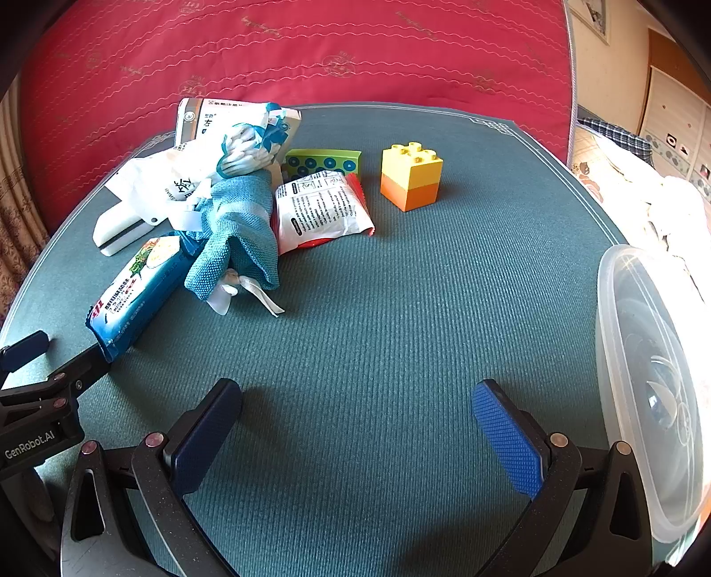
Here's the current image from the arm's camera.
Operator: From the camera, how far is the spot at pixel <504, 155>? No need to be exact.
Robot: About 28 centimetres.
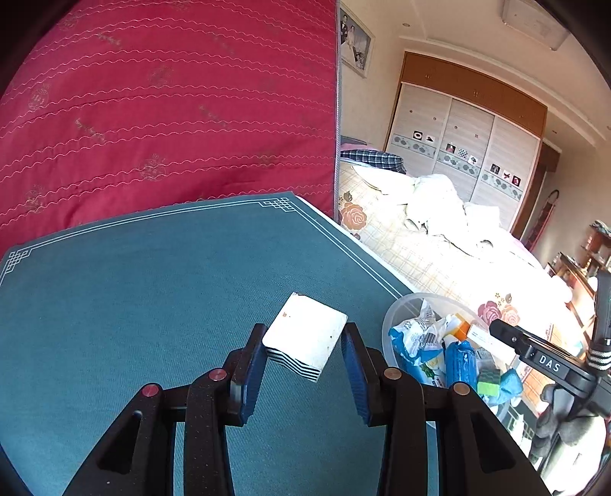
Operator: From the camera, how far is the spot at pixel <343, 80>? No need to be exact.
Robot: About 167 centimetres.
